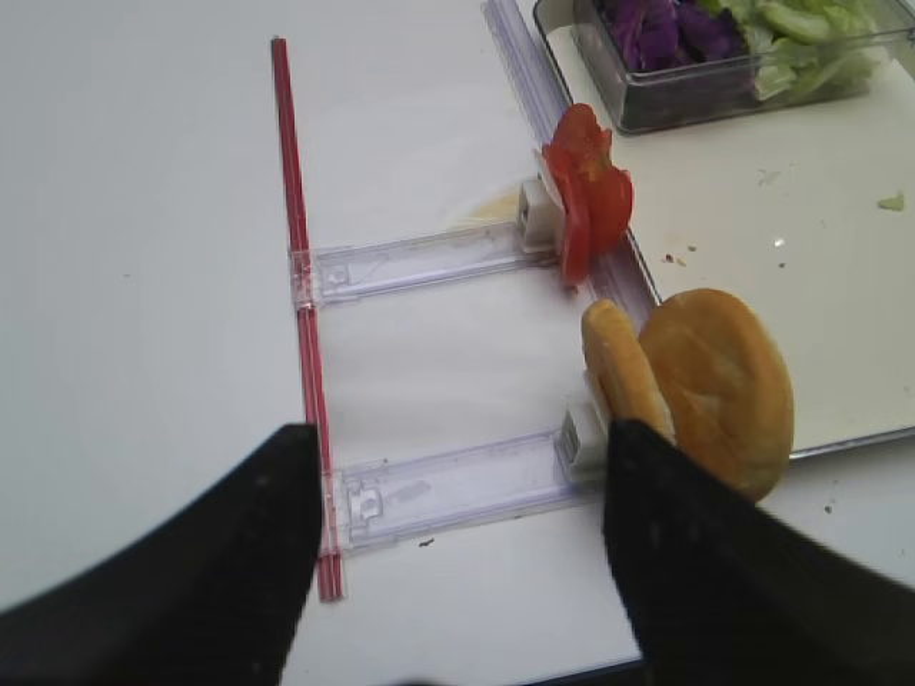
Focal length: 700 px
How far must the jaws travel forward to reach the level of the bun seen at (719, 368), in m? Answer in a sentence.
In the pointing direction, the distance still to close between the jaws and the bun seen at (719, 368) is 0.146 meters.
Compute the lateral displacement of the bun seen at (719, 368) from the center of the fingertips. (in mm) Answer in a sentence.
Compared with the fingertips, the bun seen at (719, 368) sits off to the side by 103 millimeters to the right.
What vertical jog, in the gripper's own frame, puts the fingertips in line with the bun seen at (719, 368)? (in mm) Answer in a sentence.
For the arm to point straight at the bun seen at (719, 368), its up/down shift in the end effector's frame is 52 millimeters down.
